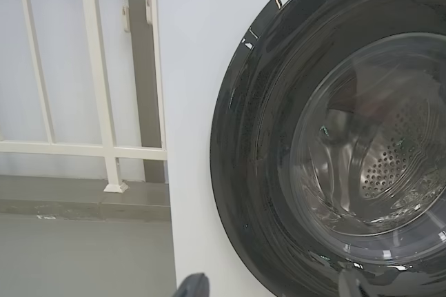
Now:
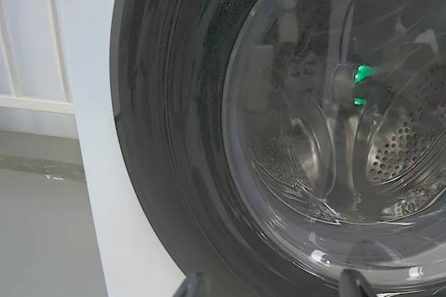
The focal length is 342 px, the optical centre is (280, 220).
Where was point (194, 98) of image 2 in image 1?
[272, 147]
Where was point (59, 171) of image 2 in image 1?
[51, 210]
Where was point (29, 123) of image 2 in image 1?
[10, 166]
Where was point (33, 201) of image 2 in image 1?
[32, 243]
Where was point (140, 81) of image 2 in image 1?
[238, 139]
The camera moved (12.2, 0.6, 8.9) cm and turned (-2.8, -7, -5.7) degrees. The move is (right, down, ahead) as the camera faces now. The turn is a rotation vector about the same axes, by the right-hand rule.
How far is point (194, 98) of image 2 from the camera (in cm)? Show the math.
Same point in image 1: (272, 147)
Lens distortion: small
With the camera's turn undone = (272, 147) rotated by (2.8, 7, 5.7) degrees = (322, 130)
Disparity in x = 322 − 194 = 128 px
Pixels from centre = 322 − 280 = 42 px
Depth = (focal length × move right − pixels from centre × move ahead) ÷ disparity = (342 × 12.2 − 42 × 8.9) ÷ 128 = (4172.4 − 373.8) ÷ 128 = 3798.6 ÷ 128 = 29.7 cm
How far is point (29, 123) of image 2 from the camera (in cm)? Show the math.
Same point in image 1: (10, 166)
Lens distortion: small
With the camera's turn undone = (10, 166) rotated by (2.8, 7, 5.7) degrees = (77, 131)
Disparity in x = 77 − 29 = 48 px
Pixels from centre = 77 − 280 = -203 px
Depth = (focal length × move right − pixels from centre × move ahead) ÷ disparity = (342 × 12.2 − (-203) × 8.9) ÷ 48 = (4172.4 − (-1806.7)) ÷ 48 = 5979.1 ÷ 48 = 124.6 cm
